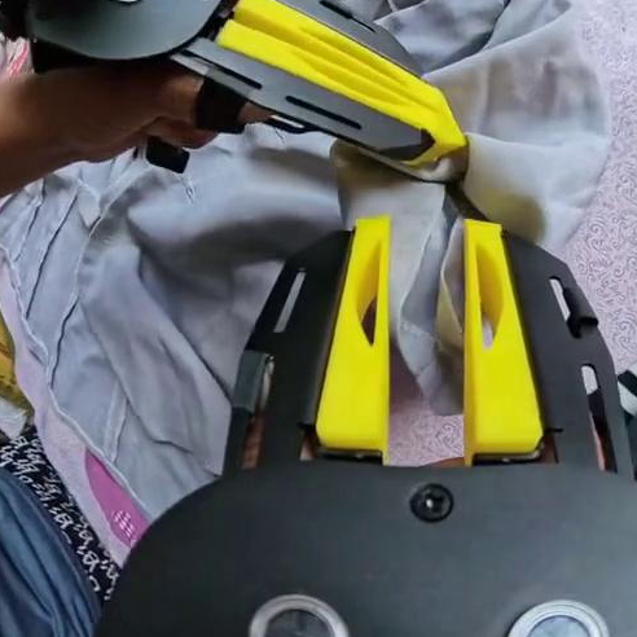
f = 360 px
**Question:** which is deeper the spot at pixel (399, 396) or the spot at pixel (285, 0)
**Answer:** The spot at pixel (399, 396)

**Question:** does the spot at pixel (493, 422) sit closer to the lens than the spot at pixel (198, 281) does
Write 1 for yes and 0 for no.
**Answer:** 1

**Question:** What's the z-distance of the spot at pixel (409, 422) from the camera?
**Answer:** Approximately 0.249 m

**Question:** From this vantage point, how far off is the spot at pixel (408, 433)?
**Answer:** Approximately 0.251 m

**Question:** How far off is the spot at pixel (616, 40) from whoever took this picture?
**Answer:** Approximately 0.147 m

